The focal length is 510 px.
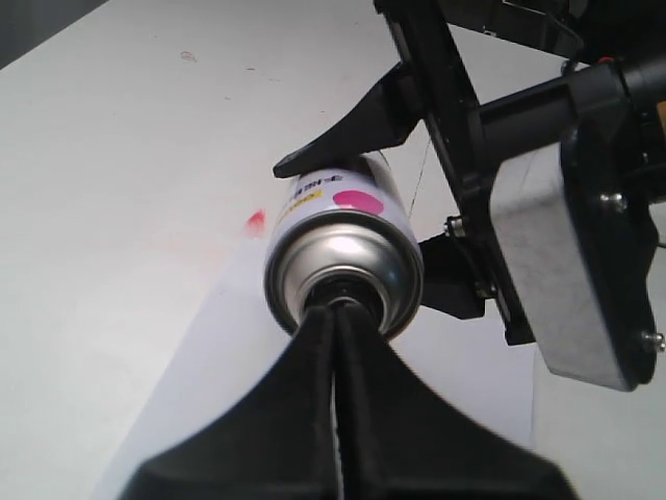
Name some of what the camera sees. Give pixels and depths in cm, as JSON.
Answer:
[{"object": "spray can", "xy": [349, 245], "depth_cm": 15.6}]

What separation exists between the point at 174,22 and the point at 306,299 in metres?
0.57

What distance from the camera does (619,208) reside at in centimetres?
14.1

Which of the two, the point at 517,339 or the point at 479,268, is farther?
the point at 517,339

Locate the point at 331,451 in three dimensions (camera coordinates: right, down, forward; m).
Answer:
(0.000, 0.026, 0.061)

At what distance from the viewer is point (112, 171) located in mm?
435

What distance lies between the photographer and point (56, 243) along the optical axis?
0.38 meters

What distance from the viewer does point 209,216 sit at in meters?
0.42

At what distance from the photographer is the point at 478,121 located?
0.19 metres

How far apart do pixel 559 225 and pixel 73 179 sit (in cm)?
39.5

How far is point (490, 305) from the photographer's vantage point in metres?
0.40

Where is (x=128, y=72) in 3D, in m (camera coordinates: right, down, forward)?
(-0.209, -0.160, 0.535)

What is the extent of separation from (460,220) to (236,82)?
41.3cm

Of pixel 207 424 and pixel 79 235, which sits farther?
pixel 79 235

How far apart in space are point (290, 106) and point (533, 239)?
1.425 ft

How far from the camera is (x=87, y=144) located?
1.483 feet

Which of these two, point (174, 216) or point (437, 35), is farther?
point (174, 216)

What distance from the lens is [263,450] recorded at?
60 mm
